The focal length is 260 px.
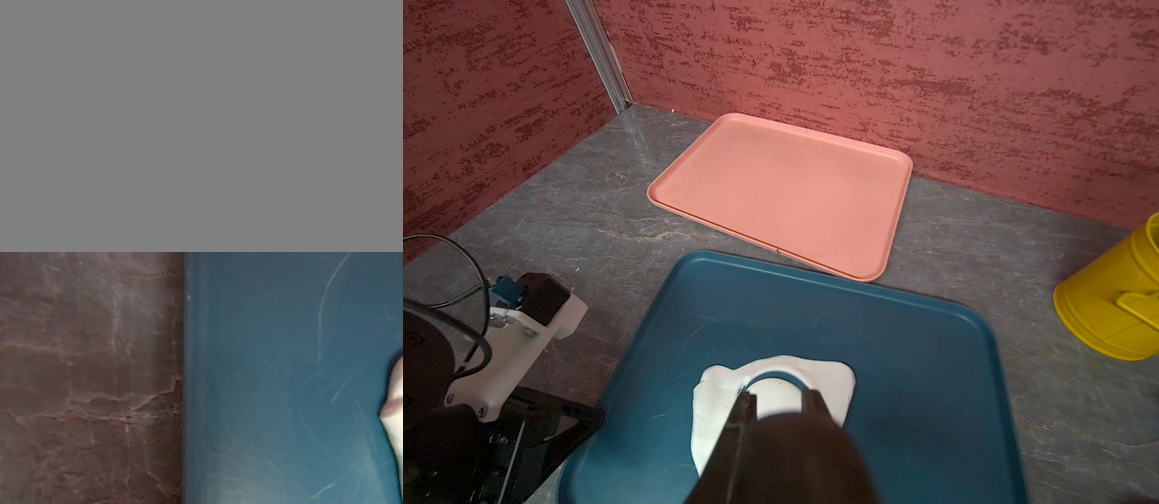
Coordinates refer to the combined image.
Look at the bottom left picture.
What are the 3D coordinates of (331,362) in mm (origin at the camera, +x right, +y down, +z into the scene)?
(51, -5, 107)

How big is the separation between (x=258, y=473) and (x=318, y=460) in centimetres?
2.6

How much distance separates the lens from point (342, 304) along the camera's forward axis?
4.28 inches

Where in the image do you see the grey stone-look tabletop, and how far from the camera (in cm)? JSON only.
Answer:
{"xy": [0, 374], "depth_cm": 8.0}

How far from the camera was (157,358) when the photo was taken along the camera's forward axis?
0.311 ft

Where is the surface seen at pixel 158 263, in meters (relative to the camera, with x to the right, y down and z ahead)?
(-0.016, -0.038, 0.096)

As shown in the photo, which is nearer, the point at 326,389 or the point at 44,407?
the point at 44,407

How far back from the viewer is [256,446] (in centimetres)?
9.9

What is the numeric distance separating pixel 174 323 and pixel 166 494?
60mm

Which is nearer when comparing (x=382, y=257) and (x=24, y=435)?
(x=24, y=435)

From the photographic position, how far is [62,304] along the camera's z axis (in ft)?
0.284

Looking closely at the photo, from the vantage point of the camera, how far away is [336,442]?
0.352 feet

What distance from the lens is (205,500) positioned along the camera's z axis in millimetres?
94

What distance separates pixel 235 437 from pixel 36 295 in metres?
0.082

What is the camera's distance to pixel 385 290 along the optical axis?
11.4 cm

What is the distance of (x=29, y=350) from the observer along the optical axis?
0.272 ft

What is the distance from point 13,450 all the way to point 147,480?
4.6 cm

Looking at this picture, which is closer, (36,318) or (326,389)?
(36,318)
